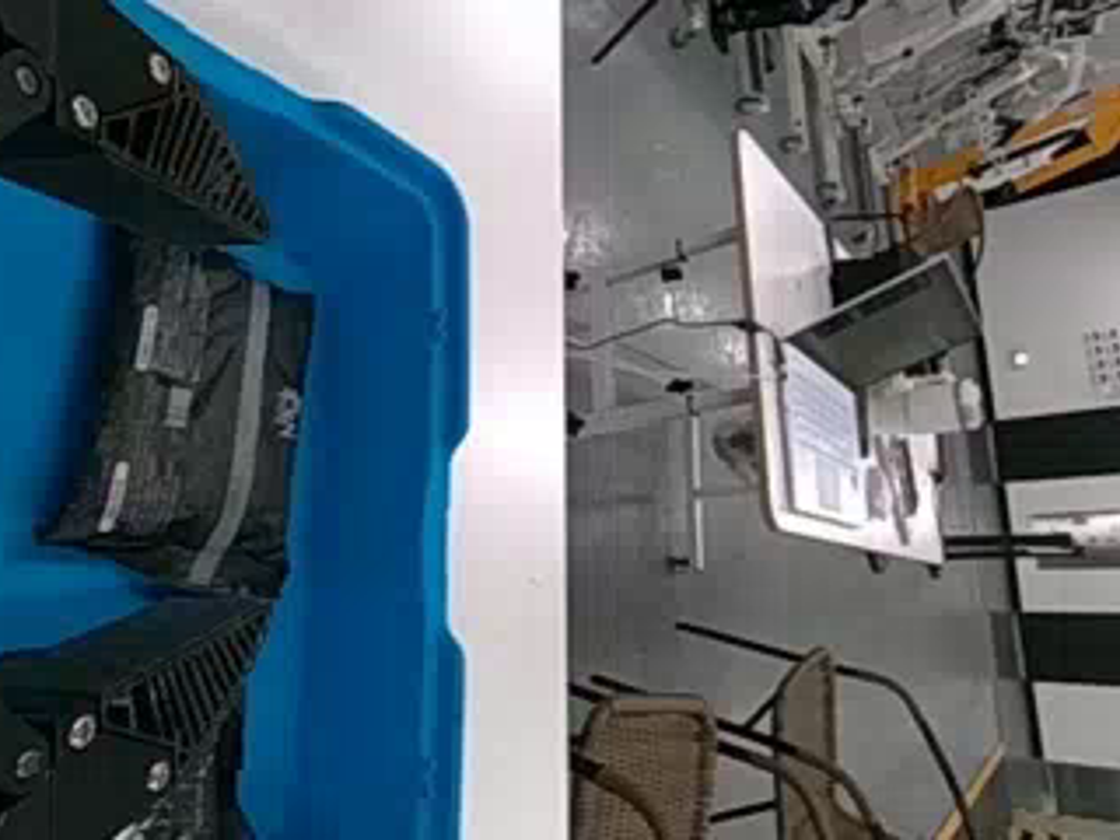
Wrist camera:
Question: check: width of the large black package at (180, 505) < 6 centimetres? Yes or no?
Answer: No.

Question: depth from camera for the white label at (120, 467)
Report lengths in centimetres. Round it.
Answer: 26 centimetres or so.

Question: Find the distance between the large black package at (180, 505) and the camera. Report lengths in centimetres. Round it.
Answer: Maybe 27 centimetres.

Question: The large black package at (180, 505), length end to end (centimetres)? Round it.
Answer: It measures roughly 12 centimetres.

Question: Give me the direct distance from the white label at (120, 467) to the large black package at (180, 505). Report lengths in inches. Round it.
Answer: Around 1 inch.

